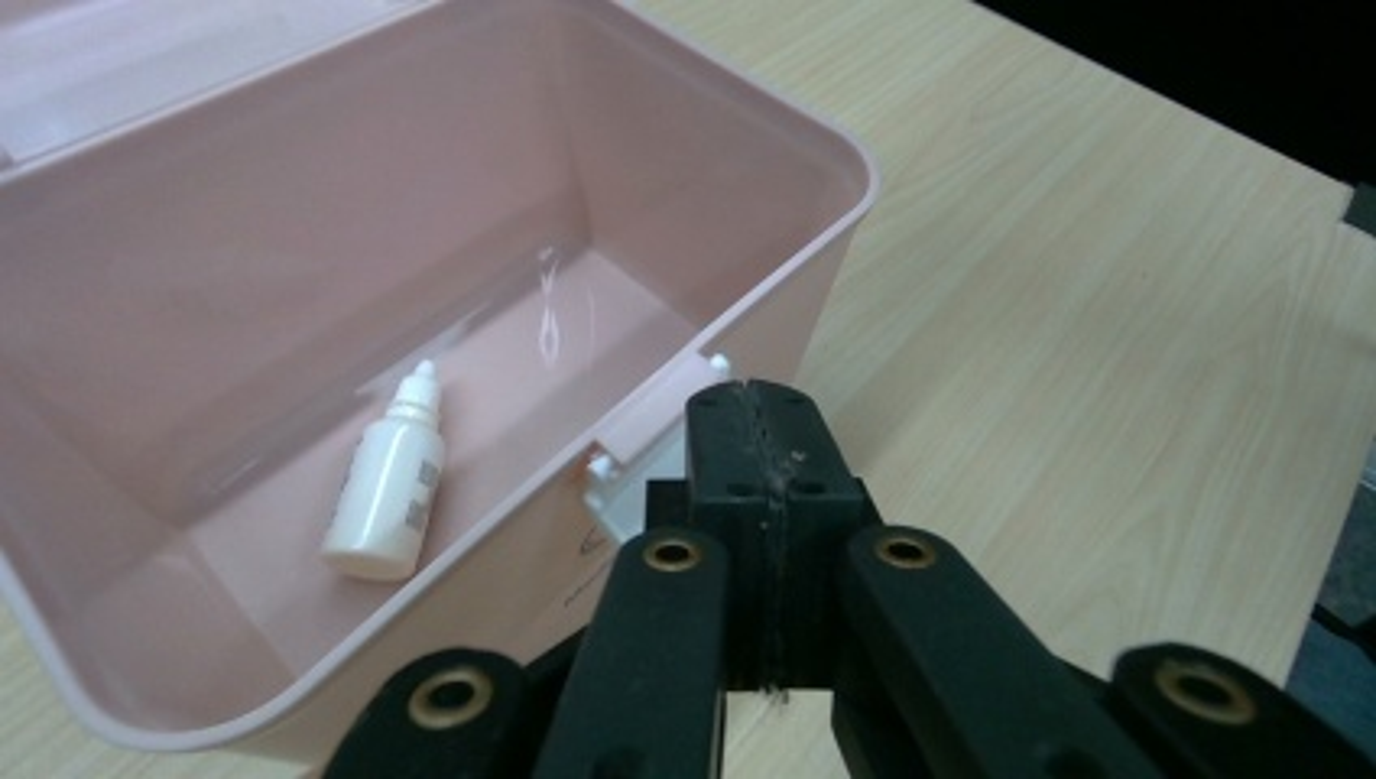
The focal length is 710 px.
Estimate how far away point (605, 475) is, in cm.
13.9
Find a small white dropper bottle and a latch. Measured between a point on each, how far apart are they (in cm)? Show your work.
Small white dropper bottle: pixel (384, 482), depth: about 23.9 cm
Latch: pixel (624, 485), depth: about 14.2 cm
Offset in the image plane: about 9.1 cm
Depth offset = 23.9 - 14.2 = 9.7 cm
Total distance = sqrt(offset in the image plane^2 + depth offset^2) = sqrt(9.1^2 + 9.7^2) = 13.3 cm
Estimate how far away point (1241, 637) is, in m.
0.27
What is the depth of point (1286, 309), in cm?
36.7
